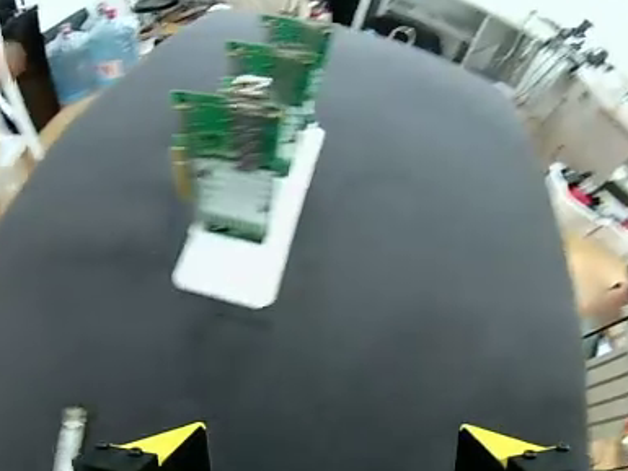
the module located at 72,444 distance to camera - 6.5 in
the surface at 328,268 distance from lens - 11.5 in
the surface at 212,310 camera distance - 9.9 in
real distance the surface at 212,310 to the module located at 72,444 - 6.0 in
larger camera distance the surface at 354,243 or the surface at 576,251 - the surface at 576,251
